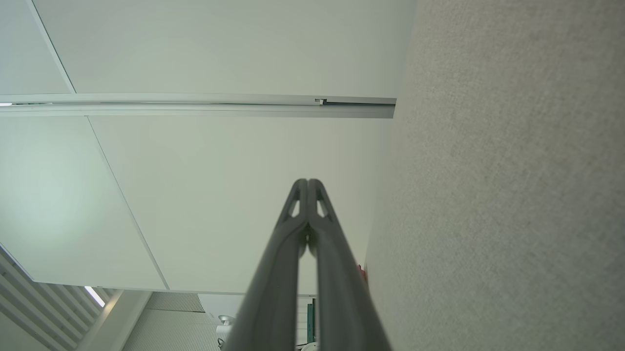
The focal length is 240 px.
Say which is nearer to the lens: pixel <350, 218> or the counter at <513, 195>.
The closer one is the counter at <513, 195>.
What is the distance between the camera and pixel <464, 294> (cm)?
Estimated at 21 cm.
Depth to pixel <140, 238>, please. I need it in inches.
Depth: 40 in.
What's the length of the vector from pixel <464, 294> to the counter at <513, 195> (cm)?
Just about 11 cm.
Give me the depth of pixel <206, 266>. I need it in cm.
Depth: 115 cm.
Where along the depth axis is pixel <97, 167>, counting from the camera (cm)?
Close to 83 cm.
